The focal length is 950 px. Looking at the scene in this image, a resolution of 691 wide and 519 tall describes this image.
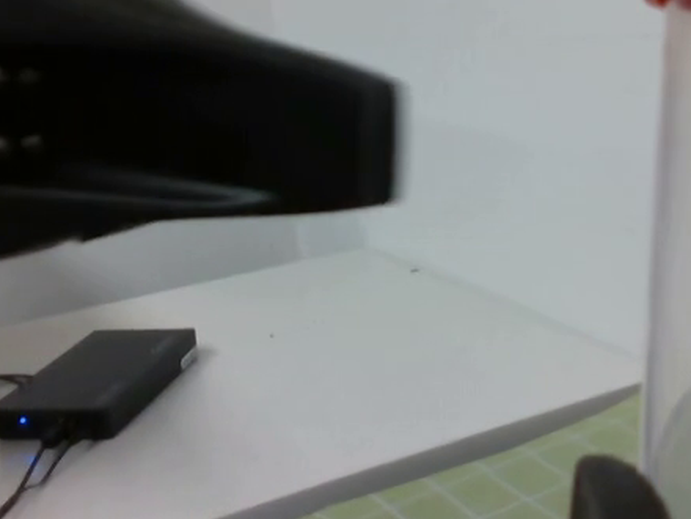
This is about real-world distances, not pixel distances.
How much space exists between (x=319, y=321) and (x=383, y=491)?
0.345 m

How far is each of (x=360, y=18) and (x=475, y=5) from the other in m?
0.202

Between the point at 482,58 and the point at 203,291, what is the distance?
1.419 ft

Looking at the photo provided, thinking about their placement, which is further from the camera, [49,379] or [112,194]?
[49,379]

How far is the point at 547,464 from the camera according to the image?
0.607 m

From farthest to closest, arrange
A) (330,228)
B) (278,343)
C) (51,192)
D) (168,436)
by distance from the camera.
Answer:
(330,228) > (278,343) > (168,436) > (51,192)

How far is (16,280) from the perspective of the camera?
114.8cm

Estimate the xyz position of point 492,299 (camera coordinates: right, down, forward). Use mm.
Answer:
(143, 39, 921)

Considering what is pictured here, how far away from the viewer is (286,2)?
113.2 centimetres

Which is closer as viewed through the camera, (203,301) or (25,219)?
(25,219)

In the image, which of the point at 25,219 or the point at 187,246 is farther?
the point at 187,246

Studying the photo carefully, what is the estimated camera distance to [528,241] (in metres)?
0.820

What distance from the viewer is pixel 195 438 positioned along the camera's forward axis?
2.345 ft

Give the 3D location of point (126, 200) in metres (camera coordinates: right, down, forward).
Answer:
(-0.040, -0.011, 0.173)

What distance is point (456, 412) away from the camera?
2.301 ft

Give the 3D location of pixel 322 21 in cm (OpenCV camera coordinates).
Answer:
(-2.6, -26.7, 106.5)

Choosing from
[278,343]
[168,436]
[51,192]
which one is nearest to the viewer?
[51,192]

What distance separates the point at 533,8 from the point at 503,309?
283 millimetres

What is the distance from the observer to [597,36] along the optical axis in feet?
2.274

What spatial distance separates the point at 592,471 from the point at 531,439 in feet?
1.953

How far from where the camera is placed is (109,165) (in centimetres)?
17.4

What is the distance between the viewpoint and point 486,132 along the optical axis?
0.840m
